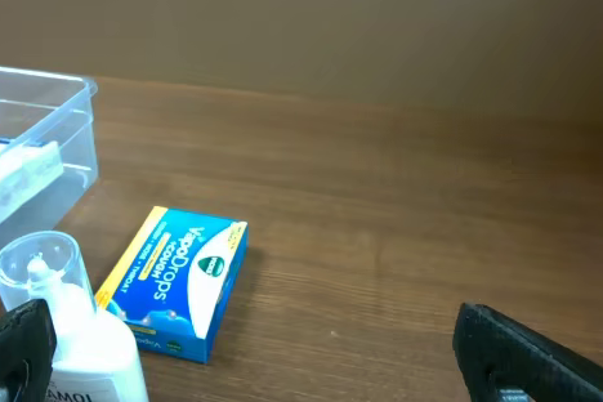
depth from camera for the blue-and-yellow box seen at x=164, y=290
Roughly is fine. 28 centimeters
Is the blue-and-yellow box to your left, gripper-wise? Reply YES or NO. YES
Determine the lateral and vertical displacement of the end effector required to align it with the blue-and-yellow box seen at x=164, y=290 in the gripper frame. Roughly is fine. 7 centimeters to the left and 12 centimeters down
